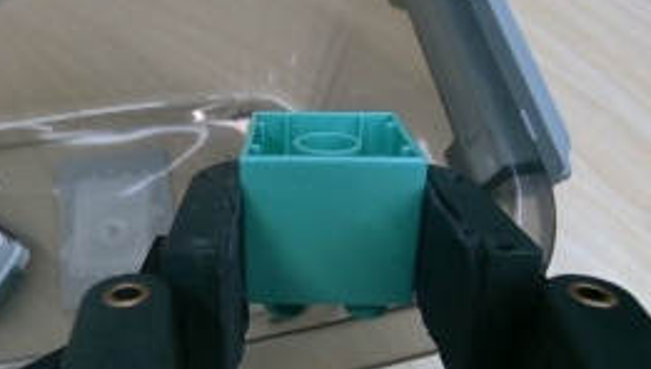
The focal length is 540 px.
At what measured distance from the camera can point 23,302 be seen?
0.22m

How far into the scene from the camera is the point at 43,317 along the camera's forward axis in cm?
21.6

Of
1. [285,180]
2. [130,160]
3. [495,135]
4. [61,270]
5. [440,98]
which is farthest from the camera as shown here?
[130,160]

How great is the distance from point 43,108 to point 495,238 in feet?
0.80

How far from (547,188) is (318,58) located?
18.5 cm

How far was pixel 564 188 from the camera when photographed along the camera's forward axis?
0.29m

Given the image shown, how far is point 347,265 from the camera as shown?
3.80 inches

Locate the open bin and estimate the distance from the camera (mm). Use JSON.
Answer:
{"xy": [487, 73], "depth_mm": 145}

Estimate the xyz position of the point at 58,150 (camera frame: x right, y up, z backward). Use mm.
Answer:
(-126, 16, -245)

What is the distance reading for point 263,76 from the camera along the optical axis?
0.930 ft

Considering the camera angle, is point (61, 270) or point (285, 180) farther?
point (61, 270)

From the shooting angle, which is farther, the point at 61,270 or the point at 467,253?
the point at 61,270

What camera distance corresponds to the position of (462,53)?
14.8 cm

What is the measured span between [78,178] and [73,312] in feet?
0.20

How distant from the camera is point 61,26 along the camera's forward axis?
275 millimetres

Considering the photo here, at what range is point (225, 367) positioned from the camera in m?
0.08

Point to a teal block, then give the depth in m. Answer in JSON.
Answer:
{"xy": [327, 210], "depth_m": 0.094}

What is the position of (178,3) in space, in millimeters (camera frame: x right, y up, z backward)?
(-82, 101, -294)

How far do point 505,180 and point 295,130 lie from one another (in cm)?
5.1
